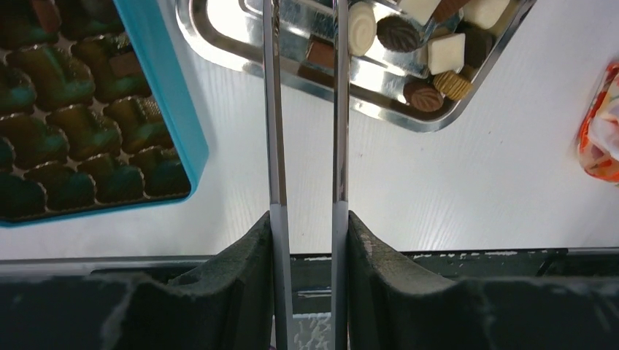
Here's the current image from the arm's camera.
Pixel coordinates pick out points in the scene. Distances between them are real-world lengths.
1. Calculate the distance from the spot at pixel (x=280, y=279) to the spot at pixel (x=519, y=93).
302mm.
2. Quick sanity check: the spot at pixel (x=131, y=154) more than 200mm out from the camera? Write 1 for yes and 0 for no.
1
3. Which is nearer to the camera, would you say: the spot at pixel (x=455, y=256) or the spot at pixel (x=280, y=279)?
The spot at pixel (x=280, y=279).
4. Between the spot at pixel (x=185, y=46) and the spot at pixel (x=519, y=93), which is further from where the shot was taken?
The spot at pixel (x=519, y=93).
